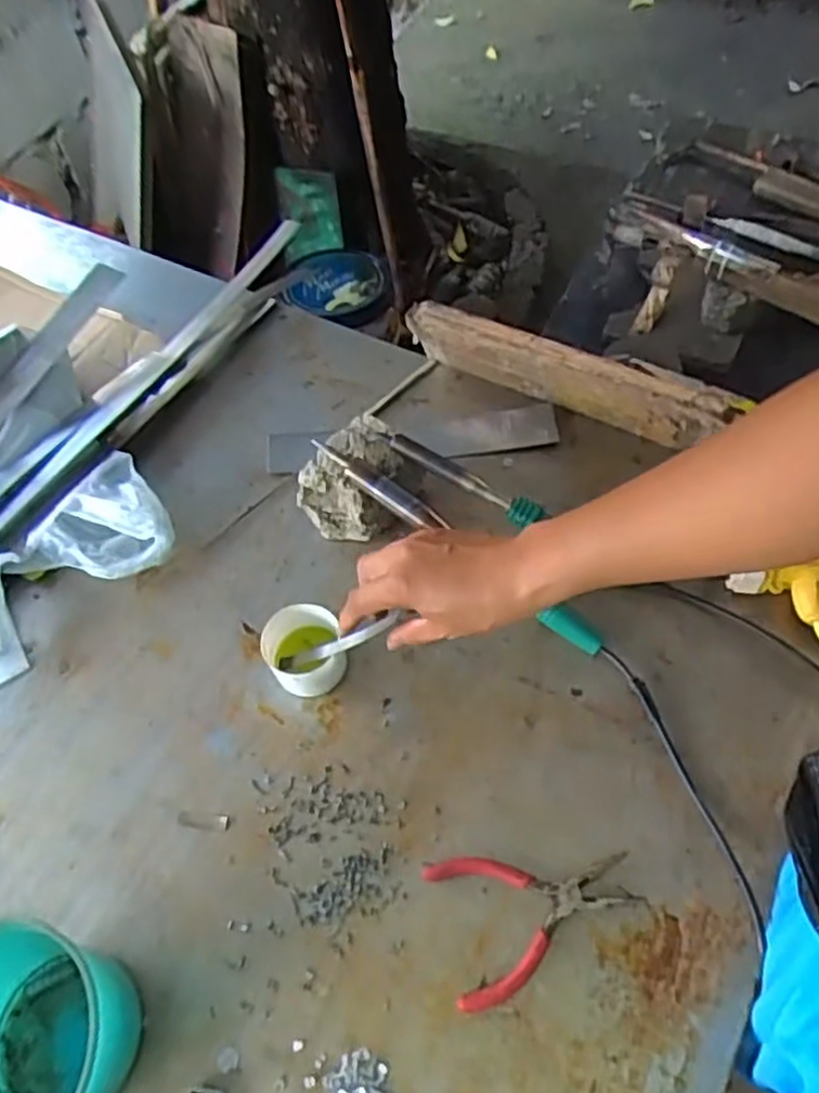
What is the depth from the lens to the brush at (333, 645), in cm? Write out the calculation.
Edges: (280, 668), (400, 617)
Actual span across the view ≈ 10.7 cm
Apparent span = √((400 - 280)² + (668 - 617)²) = 130 px
Focal length ≈ 770 px
Distance = focal length × actual span / apparent span = 770 × 10.7 / 130 = 63.4 cm
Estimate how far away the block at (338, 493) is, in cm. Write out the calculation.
Edges: (357, 417), (357, 543)
Actual span across the view ≈ 11.8 cm
Apparent span = 543 - 417 = 126 px
Distance = focal length × actual span / apparent span = 770 × 11.8 / 126 = 72.1 cm
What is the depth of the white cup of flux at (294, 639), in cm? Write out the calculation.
Edges: (303, 603), (303, 698)
Actual span across the view ≈ 8.1 cm
Apparent span = 698 - 603 = 95 px
Distance = focal length × actual span / apparent span = 770 × 8.1 / 95 = 65.7 cm
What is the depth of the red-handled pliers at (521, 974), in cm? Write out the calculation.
Edges: (423, 867), (616, 867)
Actual span across the view ≈ 14.1 cm
Apparent span = 616 - 423 = 193 px
Distance = focal length × actual span / apparent span = 770 × 14.1 / 193 = 56.3 cm
